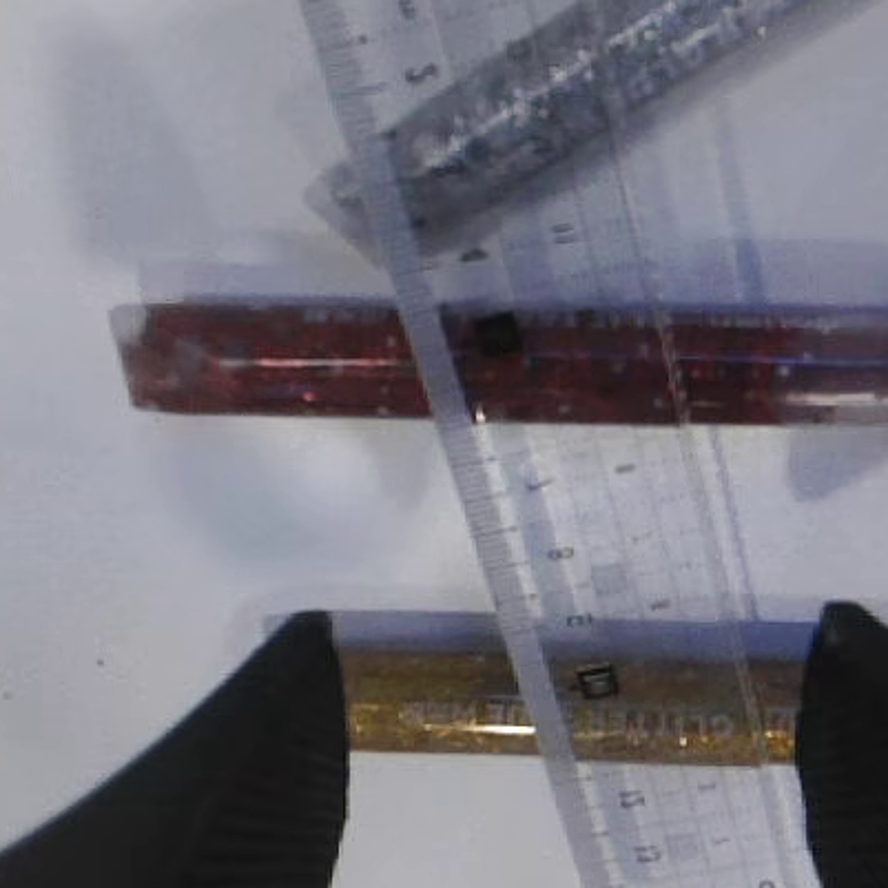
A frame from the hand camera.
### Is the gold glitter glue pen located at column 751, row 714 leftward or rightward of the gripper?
I'm going with right.

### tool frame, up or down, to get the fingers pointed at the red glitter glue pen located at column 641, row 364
For pointing at the red glitter glue pen located at column 641, row 364, the required vertical shift in the tool frame is up.

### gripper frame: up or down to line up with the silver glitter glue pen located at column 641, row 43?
In the gripper frame, pointing straight at the silver glitter glue pen located at column 641, row 43 requires the gripper to move up.

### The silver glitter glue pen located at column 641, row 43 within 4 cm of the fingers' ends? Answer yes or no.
No

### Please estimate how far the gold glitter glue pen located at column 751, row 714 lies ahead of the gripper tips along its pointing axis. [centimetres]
The gold glitter glue pen located at column 751, row 714 is 2.1 cm ahead.

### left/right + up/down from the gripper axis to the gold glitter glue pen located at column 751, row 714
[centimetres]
To line the gripper up with the gold glitter glue pen located at column 751, row 714 in its own frame, it should move 2.6 cm to the right and 2.9 cm down.

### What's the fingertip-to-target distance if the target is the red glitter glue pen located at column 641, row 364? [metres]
About 0.034 m straight-line.

